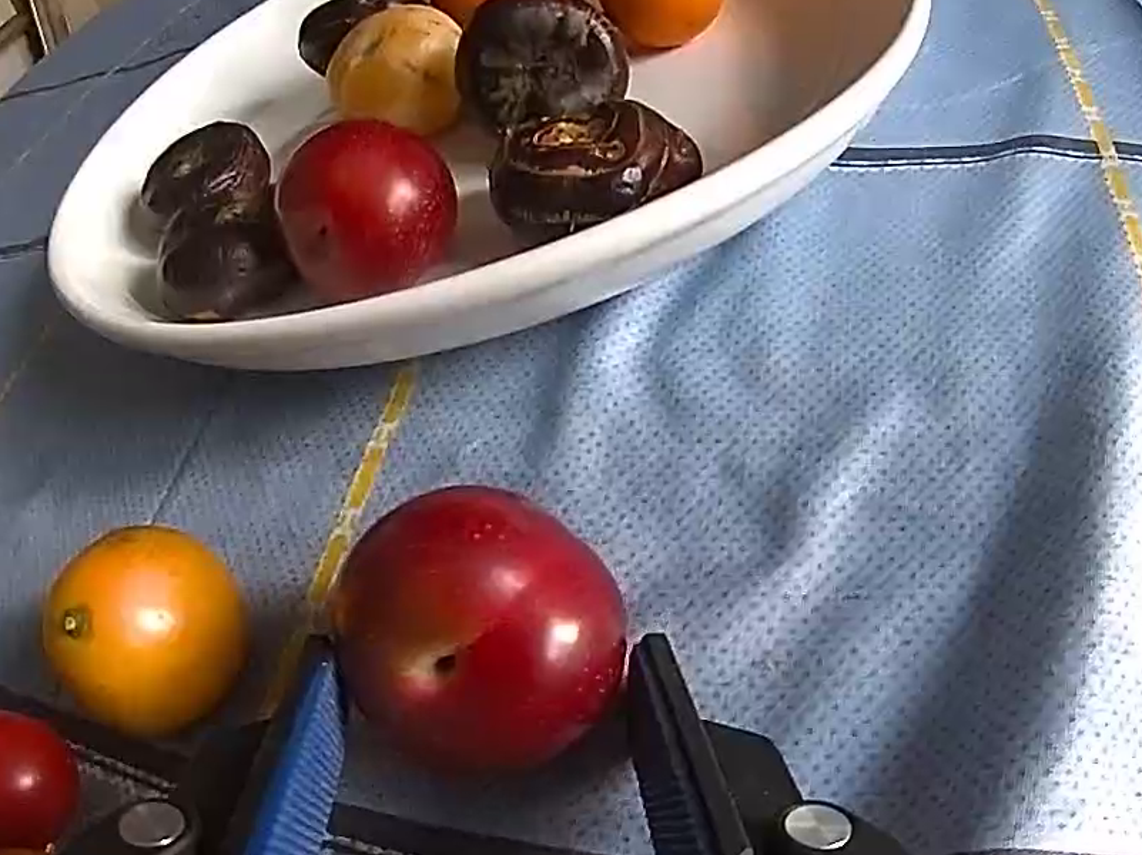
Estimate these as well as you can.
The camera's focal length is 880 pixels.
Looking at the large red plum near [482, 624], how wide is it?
41 millimeters
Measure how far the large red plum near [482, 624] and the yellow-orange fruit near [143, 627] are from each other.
60 millimeters
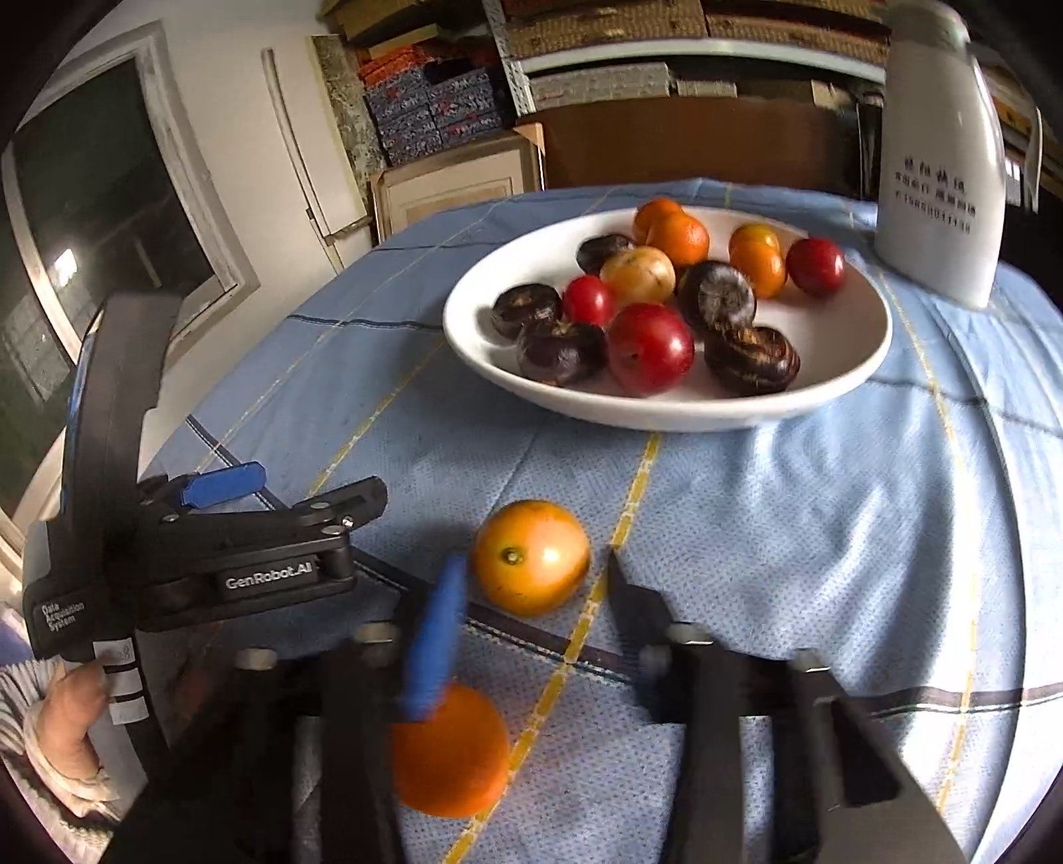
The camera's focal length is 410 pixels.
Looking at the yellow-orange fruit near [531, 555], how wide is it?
34 millimeters
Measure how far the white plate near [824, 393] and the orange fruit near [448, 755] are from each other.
159 millimeters
